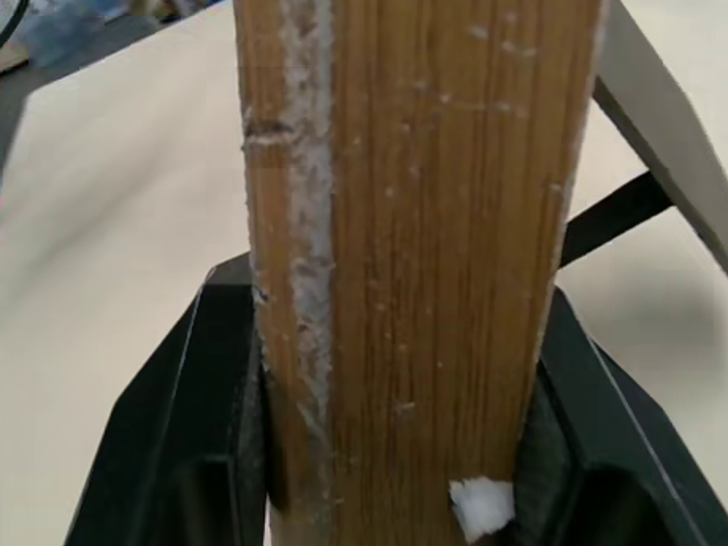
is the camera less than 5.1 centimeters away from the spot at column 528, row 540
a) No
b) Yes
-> a
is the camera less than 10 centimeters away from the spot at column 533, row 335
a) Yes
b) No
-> a
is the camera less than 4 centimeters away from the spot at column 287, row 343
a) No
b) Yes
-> a
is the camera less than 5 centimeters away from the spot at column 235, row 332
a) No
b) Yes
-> a
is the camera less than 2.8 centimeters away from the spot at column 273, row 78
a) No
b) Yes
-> a
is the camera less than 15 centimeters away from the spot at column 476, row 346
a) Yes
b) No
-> a
